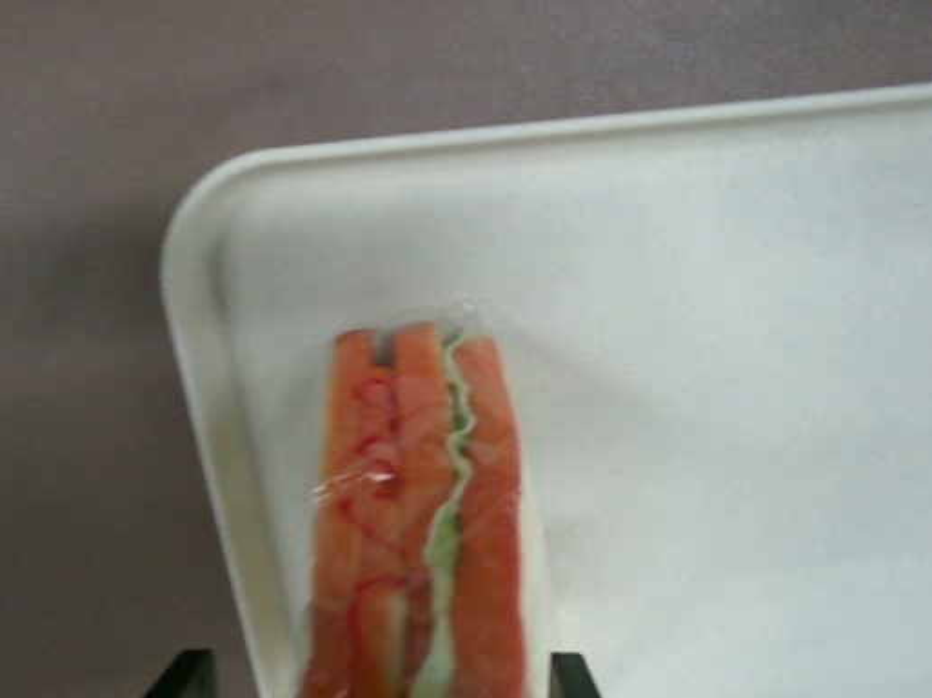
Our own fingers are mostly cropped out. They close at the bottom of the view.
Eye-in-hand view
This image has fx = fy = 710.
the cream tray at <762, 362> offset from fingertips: Right 105 mm, up 69 mm and forward 48 mm.
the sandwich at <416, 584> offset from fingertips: Right 8 mm, up 29 mm and back 22 mm.
